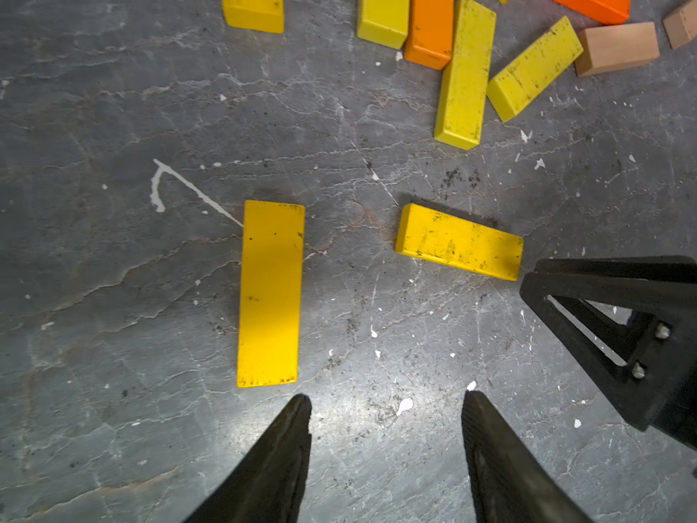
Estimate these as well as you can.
Whether the yellow building block at (543, 60) is to the gripper's right.
Answer:
Yes.
Whether the yellow wooden block at (459, 118) is to the gripper's right.
Answer:
Yes.
Distance from the jaw tips to the yellow wooden block at (459, 118) along the approach axis?
Answer:
~146 mm.
